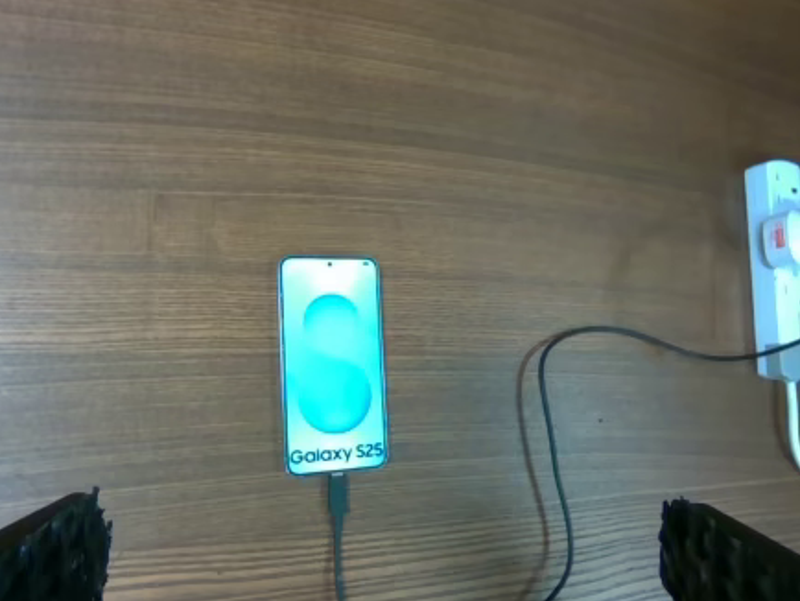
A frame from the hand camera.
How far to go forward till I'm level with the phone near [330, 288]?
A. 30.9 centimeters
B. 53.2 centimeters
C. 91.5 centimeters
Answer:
A.
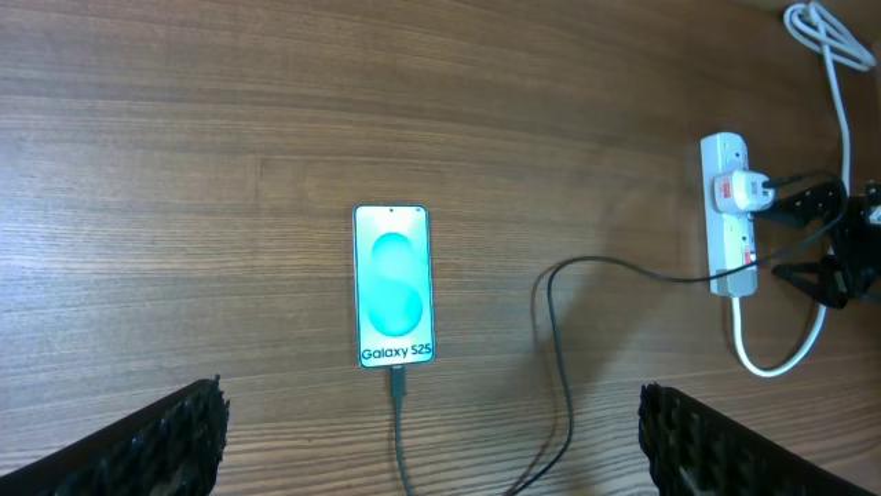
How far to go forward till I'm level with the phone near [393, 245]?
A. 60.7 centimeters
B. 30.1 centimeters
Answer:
B.
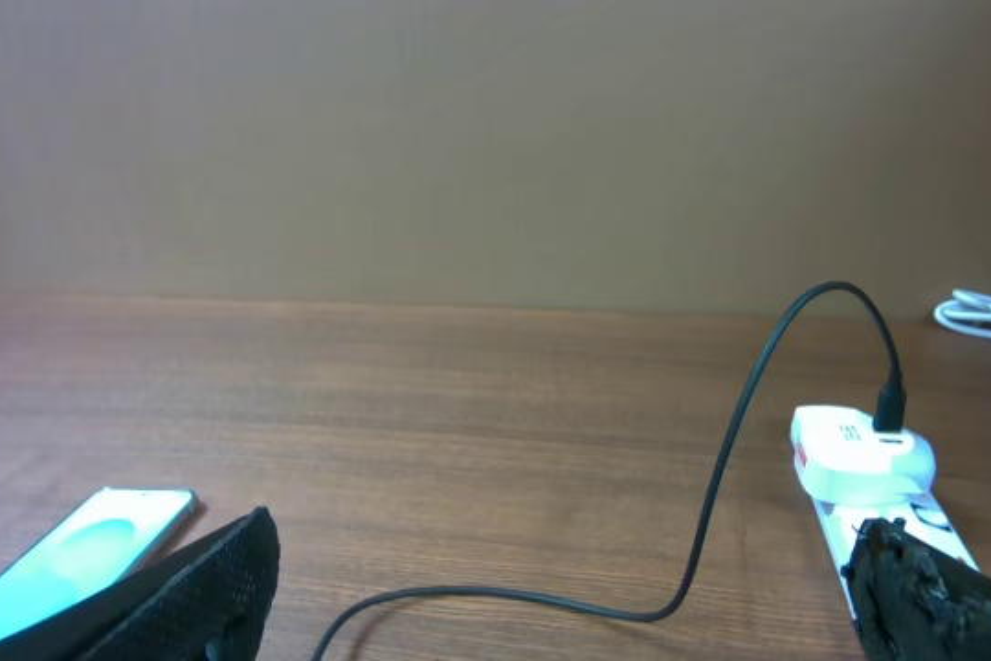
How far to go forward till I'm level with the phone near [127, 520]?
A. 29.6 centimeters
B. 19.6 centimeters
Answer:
B.
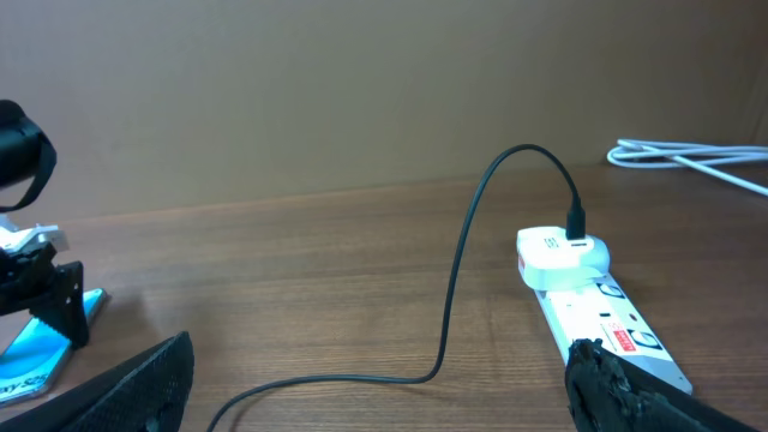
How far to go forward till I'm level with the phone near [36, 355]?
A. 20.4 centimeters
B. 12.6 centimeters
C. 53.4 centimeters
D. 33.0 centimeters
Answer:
A.
